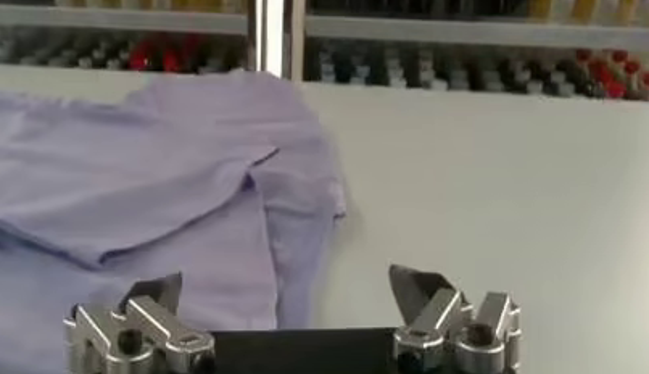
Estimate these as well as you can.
the spot at pixel (430, 92) to the shirt seen at (29, 189) dist: 38.2 cm.
camera-to-shirt seen at (29, 189) distance: 35.5 cm.
viewer distance to the spot at pixel (430, 92): 54.7 cm.
the spot at pixel (73, 102) farther than the spot at pixel (290, 184) by: 8.1 cm.
the spot at pixel (525, 52) distance to camera: 126.8 cm.
dist the spot at pixel (525, 52) to the spot at pixel (387, 13): 42.0 cm.
camera depth of the spot at pixel (218, 21): 101.0 cm.
